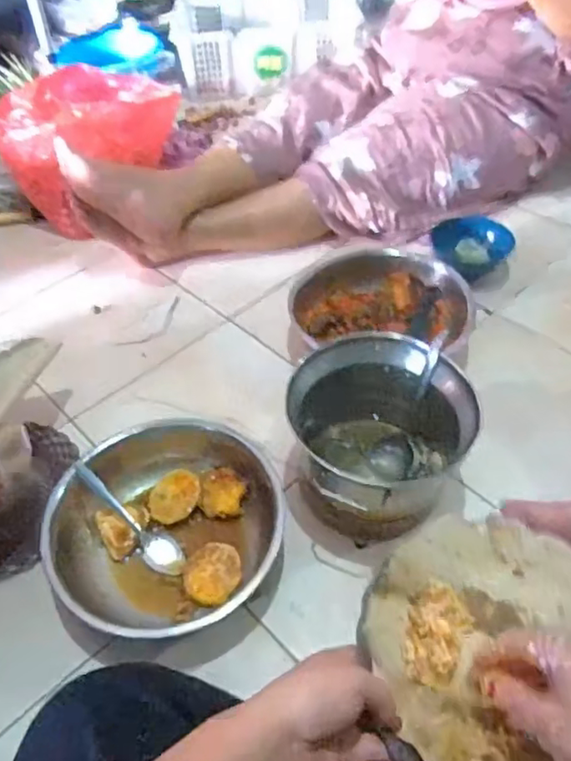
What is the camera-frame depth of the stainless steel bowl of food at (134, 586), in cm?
68.3
